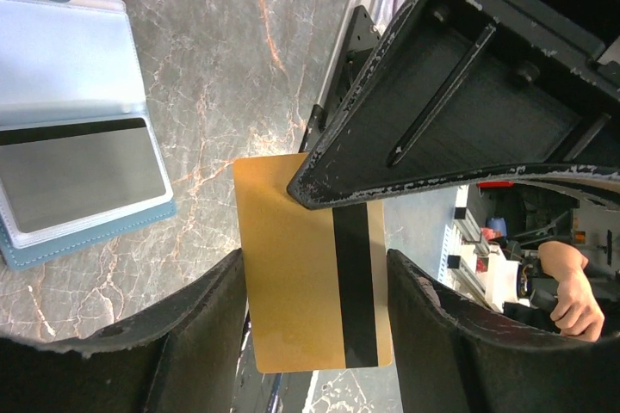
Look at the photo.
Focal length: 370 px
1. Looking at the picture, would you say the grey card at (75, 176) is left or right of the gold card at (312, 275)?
left
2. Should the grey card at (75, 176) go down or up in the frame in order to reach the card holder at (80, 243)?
down
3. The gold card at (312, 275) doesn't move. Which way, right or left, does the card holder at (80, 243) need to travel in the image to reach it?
right
